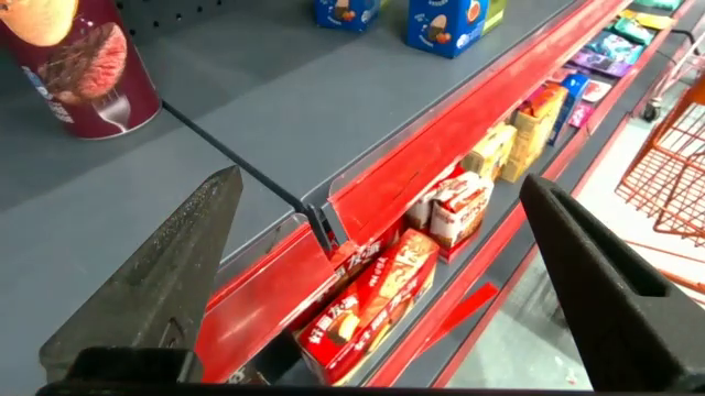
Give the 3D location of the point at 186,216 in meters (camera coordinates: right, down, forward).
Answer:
(-0.043, 0.003, 0.101)

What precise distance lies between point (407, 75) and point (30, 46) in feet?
0.793

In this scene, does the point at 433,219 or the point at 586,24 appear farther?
the point at 433,219

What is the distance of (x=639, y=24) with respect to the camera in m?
1.148

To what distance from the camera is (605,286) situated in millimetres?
86

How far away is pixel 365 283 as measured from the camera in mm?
518

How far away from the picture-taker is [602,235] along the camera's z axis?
0.312 feet

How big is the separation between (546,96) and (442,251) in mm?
360

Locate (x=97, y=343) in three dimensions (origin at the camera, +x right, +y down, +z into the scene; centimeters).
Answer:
(-4.6, 2.6, 6.9)

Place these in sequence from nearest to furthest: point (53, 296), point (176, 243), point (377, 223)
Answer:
point (176, 243)
point (53, 296)
point (377, 223)

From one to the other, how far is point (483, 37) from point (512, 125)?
0.400 m

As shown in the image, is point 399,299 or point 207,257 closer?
point 207,257

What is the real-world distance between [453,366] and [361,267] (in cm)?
52.0

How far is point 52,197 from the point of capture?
0.227 m

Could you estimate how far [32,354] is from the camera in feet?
0.523

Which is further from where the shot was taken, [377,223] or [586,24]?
[586,24]

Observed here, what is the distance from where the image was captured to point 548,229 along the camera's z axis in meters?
0.110

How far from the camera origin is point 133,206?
217 mm

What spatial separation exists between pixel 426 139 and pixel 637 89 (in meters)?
1.781

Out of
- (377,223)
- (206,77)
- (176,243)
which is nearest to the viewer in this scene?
(176,243)

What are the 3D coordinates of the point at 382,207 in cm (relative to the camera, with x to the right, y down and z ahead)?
(2.2, 0.2, 23.4)

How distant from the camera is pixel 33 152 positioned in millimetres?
257

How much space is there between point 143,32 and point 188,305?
1.179ft
